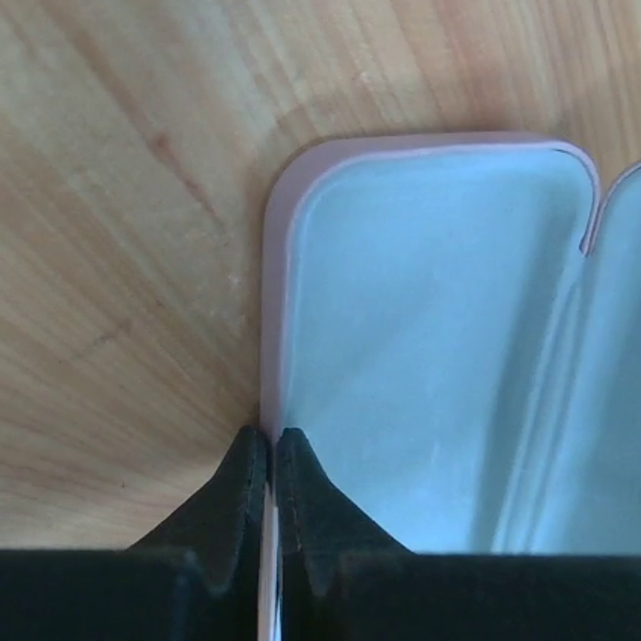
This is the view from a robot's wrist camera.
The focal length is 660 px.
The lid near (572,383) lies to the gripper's right.
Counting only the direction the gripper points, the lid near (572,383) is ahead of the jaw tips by 1.4 centimeters.
